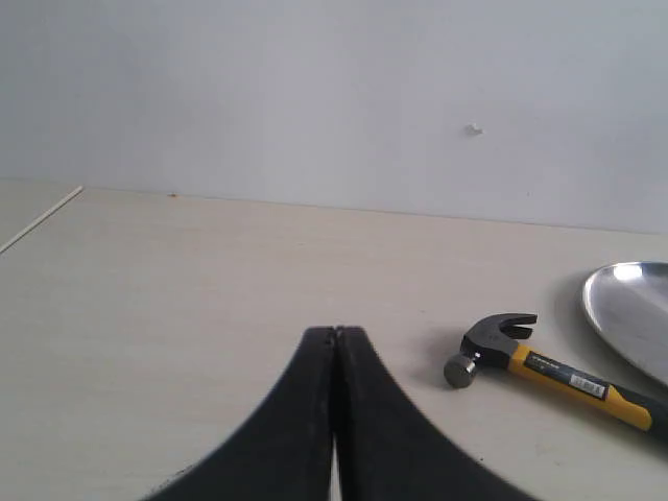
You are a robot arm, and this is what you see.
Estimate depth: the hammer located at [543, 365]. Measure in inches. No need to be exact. 16
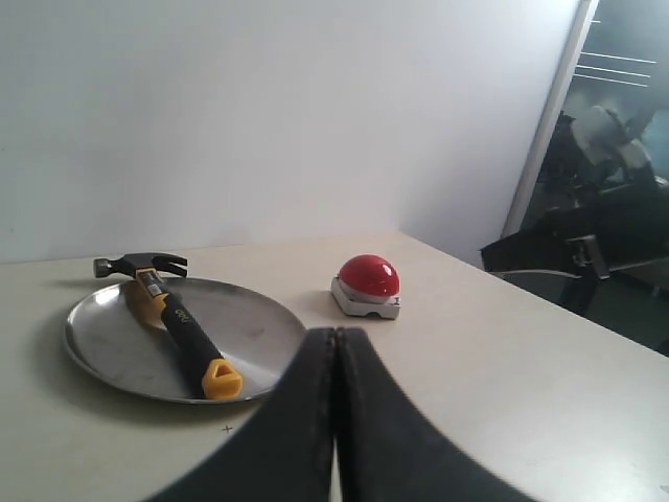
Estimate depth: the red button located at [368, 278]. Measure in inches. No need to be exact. 28
